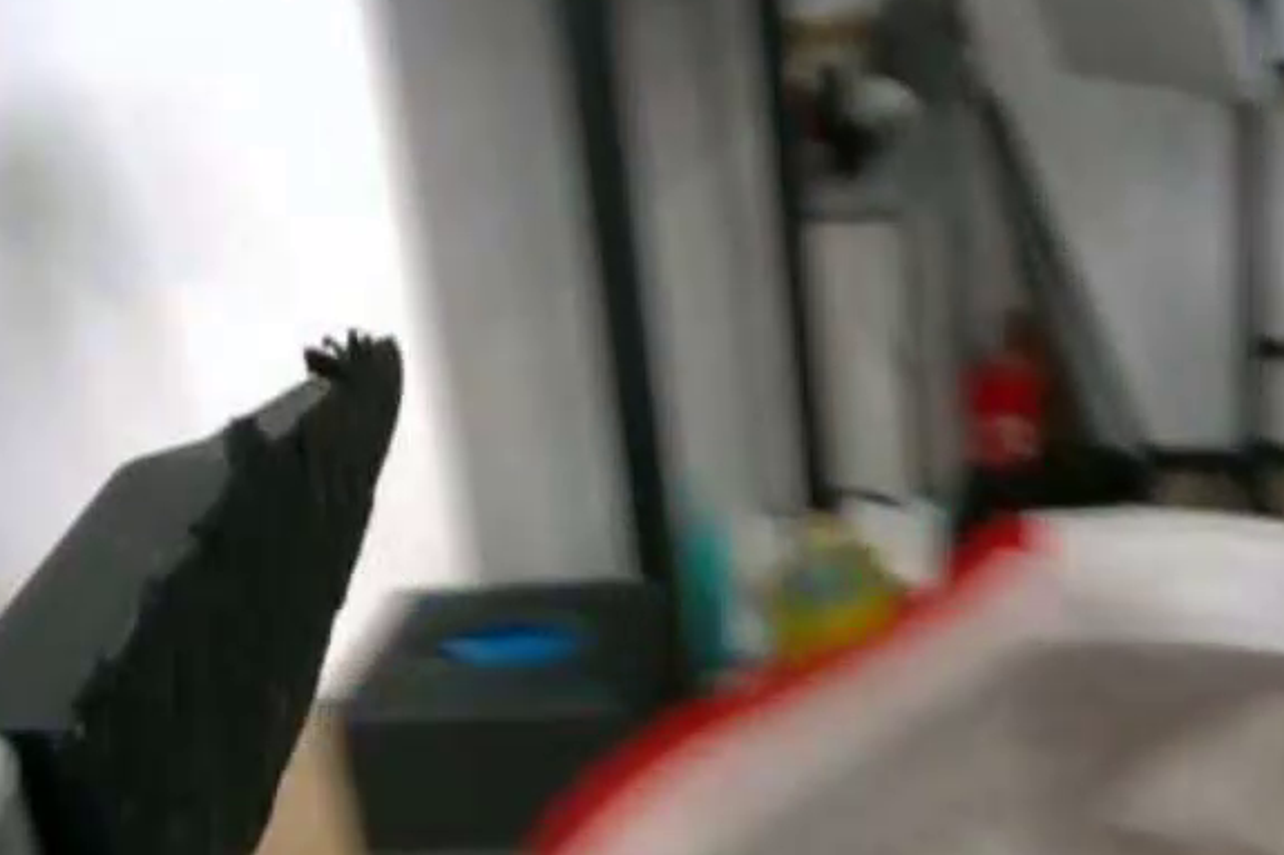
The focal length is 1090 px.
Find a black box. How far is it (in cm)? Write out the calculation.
Position in the image: (494, 693)
Edges: (346, 736), (655, 712)
Span in the image = √((655 - 346)² + (736 - 712)²) = 310 px
Real span ≈ 19.4 cm
Depth = focal length · real span / span in the image = 1090 · 19.4 / 310 = 68.2 cm
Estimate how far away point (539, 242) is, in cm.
90.7
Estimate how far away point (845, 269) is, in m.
1.912
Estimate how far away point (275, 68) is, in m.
0.747
